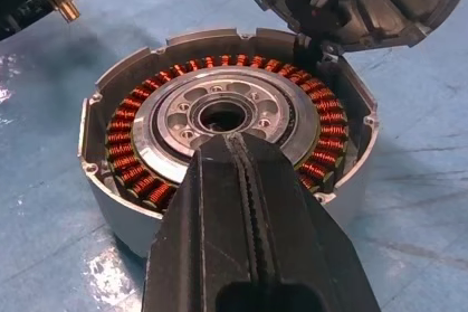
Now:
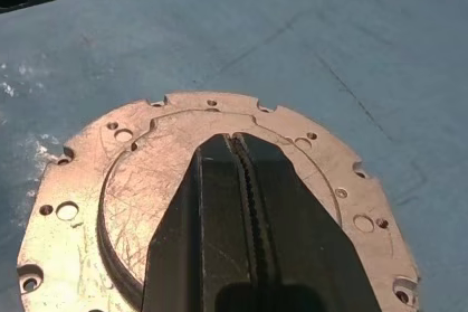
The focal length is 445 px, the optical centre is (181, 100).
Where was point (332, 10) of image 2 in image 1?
out of view
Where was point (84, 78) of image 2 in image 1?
[105, 37]
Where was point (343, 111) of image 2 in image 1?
hidden
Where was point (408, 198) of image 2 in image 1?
[375, 62]
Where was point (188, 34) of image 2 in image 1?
out of view
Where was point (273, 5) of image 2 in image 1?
out of view
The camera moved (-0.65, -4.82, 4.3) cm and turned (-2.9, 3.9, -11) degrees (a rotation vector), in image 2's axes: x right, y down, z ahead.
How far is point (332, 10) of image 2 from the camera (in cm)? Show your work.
In image 1: out of view, so can't triangulate
Depth by eye ≈ 26.4 cm
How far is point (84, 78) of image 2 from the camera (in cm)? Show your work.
In image 1: (105, 37)
Lens distortion: small
With the camera's turn undone = (105, 37) rotated by (2.9, -3.9, 11) degrees = (89, -4)
Shift in y = -4 − 78 = -82 px
Pixels from centre = -4 − 100 = -104 px
Depth = (focal length × move down − pixels from centre × move ahead) ÷ shift = (445 × (-4.82) − (-104) × 4.3) ÷ (-82) = (-2144.9 − (-447.2)) ÷ (-82) = -1697.7 ÷ (-82) = 20.7 cm
